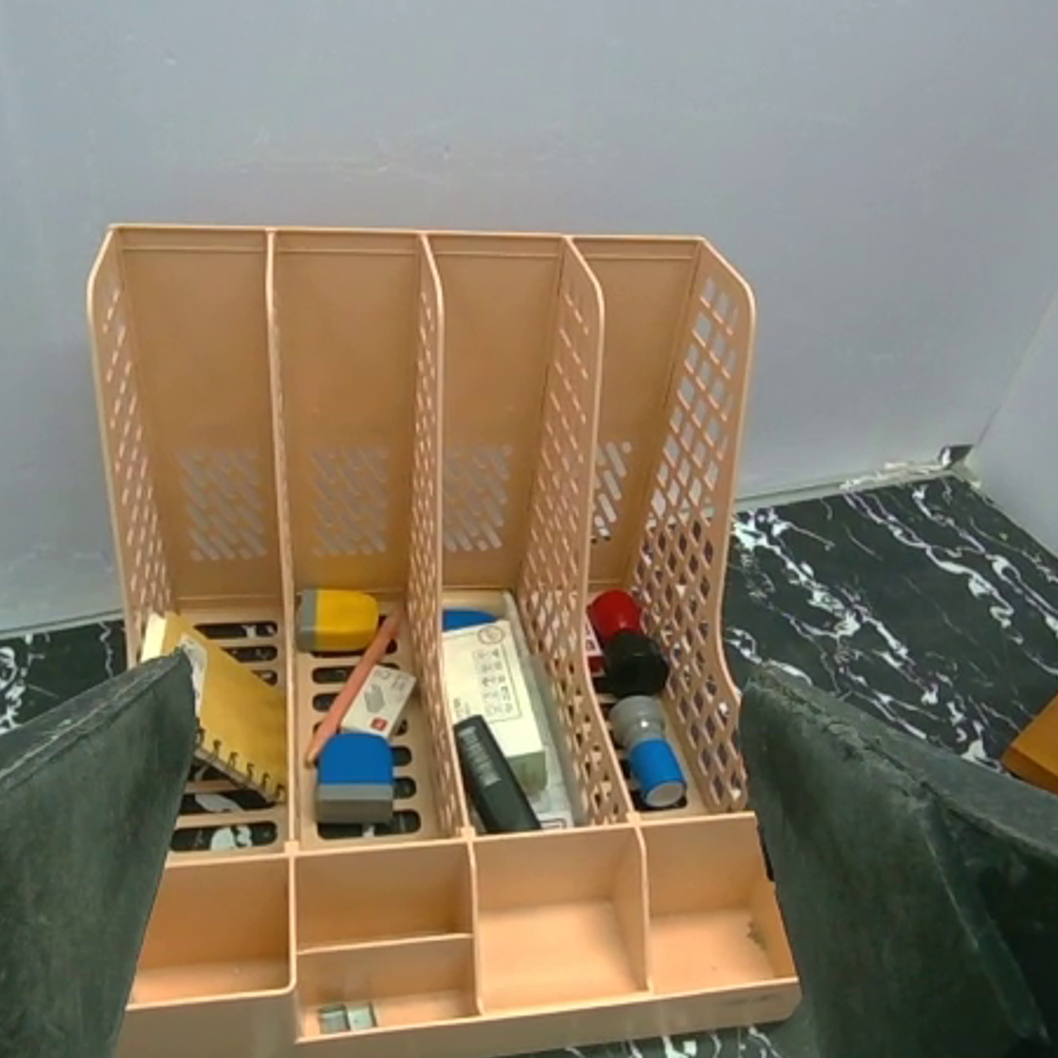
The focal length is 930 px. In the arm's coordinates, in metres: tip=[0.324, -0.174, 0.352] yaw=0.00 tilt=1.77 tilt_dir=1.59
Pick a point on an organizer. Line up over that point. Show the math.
Organizer: at (436, 422)
Spot straight below the gripper: below the picture
Offset right in the picture ≈ -0.007 m
Offset up in the picture ≈ 0.303 m
Picture right, in the arm's axes = (cos(yaw), sin(yaw)) = (cos(0.00), sin(0.00)) = (1.000, 0.000)
Picture up, in the arm's axes = (-sin(yaw), cos(yaw)) = (0.000, 1.000)
Move = offset right × picture right + offset up × picture up = -0.007 × (1.000, 0.000) + 0.303 × (0.000, 1.000) = (-0.007, 0.303) m
Goal = tip + move = (0.324, -0.174) + (-0.007, 0.303) = (0.317, 0.129) m
Distance to move = √((-0.007)² + 0.303²) = 0.303 m
Lined up before moving (within 0.02 m)? 0.303 ≥ 0.02, so no
